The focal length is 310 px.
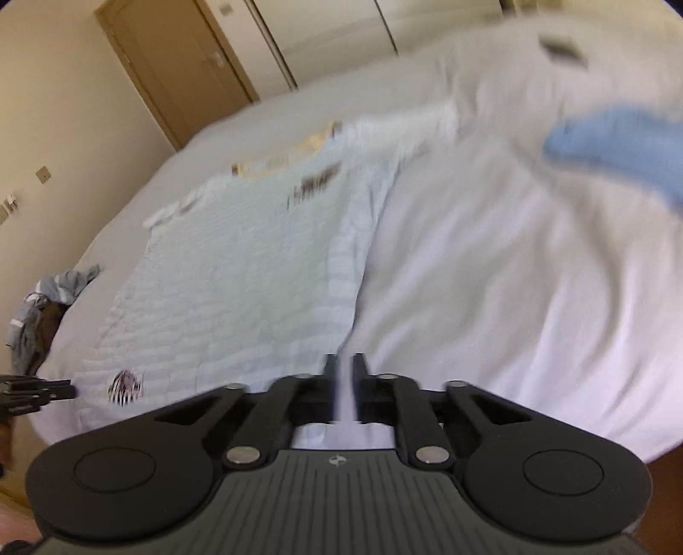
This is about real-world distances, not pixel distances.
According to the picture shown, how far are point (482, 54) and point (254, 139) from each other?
24.29 inches

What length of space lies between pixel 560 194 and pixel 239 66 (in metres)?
2.349

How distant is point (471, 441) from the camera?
64 mm

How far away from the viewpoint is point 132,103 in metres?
1.791

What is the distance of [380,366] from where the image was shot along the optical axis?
0.198 m

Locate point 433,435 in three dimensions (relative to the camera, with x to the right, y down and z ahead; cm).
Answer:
(2.2, 3.2, 6.4)

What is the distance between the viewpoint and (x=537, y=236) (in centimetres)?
20.8

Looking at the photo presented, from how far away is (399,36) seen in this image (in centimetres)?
157.2

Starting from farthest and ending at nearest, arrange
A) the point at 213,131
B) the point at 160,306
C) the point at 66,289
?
the point at 213,131 → the point at 66,289 → the point at 160,306

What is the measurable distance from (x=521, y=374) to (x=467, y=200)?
0.167m

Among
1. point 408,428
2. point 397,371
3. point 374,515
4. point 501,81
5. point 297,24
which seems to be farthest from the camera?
point 297,24

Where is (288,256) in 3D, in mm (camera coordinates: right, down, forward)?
(-47, -34, 308)

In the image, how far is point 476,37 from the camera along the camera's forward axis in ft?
1.847

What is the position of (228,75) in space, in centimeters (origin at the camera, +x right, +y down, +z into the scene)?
(-79.0, -157.4, 182.8)

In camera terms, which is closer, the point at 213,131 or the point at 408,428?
the point at 408,428

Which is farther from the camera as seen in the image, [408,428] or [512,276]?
[512,276]

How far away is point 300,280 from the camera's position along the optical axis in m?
0.271

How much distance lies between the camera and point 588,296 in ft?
0.531

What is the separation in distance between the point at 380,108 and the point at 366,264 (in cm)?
44.7

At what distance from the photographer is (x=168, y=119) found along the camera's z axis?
207.8 cm

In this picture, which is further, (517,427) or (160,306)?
(160,306)

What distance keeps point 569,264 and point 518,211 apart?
0.069 meters

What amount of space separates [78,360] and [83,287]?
30.3 cm
